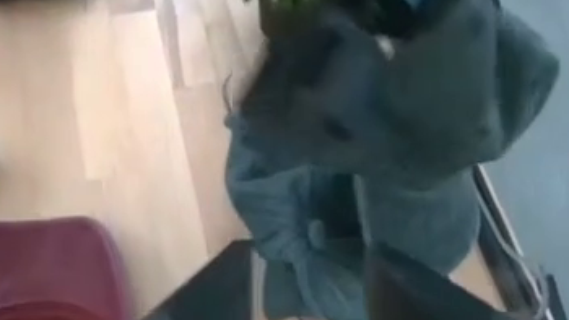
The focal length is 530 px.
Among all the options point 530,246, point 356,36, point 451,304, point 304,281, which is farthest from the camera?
point 530,246

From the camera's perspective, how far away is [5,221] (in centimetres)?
45.1

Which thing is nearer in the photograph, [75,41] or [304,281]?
[304,281]

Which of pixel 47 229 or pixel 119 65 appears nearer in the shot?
pixel 47 229

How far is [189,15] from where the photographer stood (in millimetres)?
581

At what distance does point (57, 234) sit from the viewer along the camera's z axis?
1.456 feet

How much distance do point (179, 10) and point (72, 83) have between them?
0.14 metres

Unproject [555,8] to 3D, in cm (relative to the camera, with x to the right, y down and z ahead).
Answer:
(89.9, -50.2, 182.8)

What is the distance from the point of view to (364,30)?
191 millimetres

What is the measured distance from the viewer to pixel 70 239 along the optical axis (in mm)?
441

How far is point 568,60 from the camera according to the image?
5.696 feet

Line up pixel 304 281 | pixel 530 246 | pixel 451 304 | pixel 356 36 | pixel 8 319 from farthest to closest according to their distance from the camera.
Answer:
pixel 530 246 → pixel 8 319 → pixel 304 281 → pixel 356 36 → pixel 451 304

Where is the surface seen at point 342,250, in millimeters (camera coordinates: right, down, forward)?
(32, 52, 302)

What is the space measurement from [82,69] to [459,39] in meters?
0.43

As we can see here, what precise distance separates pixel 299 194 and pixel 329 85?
0.12m

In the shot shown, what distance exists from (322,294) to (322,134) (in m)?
0.13

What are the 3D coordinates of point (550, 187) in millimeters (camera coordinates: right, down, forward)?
(744, 79, 1519)

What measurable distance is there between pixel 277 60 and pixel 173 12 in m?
0.44

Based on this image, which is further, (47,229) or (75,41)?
(75,41)

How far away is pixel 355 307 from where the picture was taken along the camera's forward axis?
300 mm

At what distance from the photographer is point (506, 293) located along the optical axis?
0.47m

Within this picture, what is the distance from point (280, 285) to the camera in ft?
1.08
